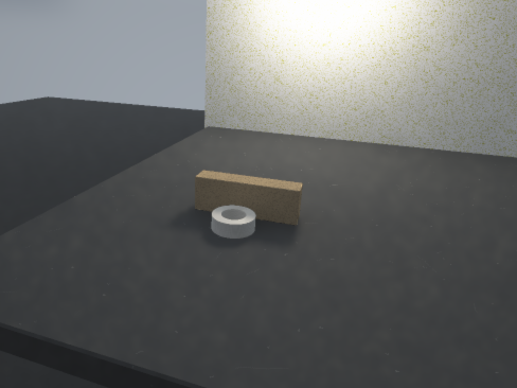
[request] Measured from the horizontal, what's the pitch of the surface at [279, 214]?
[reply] 90°
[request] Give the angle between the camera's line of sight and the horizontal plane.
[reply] 22°
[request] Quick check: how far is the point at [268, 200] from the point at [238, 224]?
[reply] 6.5 cm
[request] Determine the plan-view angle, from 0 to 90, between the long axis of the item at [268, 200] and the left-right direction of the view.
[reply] 12°
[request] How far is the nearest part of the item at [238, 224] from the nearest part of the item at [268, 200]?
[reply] 0.7 cm
